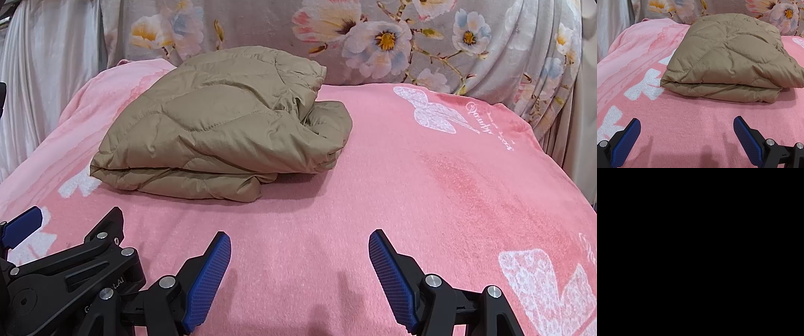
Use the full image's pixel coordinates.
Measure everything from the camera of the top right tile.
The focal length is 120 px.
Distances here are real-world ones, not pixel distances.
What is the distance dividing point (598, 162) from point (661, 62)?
12.77 inches

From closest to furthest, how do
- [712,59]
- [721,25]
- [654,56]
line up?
[712,59] → [721,25] → [654,56]

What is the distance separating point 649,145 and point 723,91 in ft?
0.442

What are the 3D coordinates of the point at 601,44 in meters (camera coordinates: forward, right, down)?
(0.401, -0.457, -0.190)

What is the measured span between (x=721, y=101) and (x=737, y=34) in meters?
0.137

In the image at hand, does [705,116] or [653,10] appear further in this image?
[653,10]

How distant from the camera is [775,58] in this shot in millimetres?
162

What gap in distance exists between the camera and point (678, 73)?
0.632 ft

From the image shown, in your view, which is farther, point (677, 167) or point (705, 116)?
point (705, 116)

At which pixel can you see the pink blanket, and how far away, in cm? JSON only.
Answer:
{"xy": [686, 132], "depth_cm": 15.7}

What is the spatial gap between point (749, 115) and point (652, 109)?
0.160m

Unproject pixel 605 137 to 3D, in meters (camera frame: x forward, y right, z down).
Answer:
(0.133, -0.150, 0.089)

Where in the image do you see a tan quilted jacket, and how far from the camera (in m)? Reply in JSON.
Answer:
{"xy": [731, 62], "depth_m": 0.168}

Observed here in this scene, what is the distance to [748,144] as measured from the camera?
80 millimetres

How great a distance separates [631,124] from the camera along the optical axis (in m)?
0.088

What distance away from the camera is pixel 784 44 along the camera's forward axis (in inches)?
16.77

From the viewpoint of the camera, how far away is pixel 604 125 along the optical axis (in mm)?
153

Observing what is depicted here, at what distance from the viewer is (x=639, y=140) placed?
141 mm

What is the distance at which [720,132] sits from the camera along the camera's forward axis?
0.155 meters
